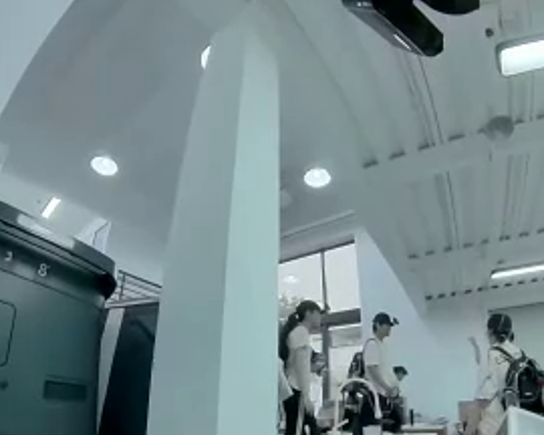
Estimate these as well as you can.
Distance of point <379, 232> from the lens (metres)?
I'd say 3.238 metres.
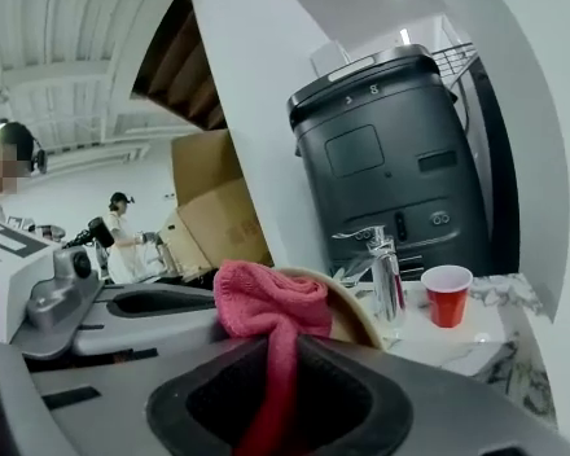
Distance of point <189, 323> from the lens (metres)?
I'd say 0.091 metres.
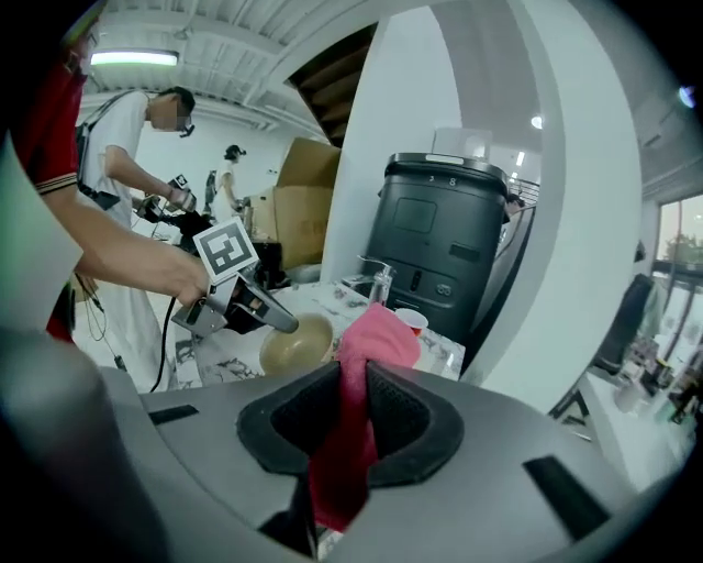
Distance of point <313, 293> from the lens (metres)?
I'd say 0.499 metres.
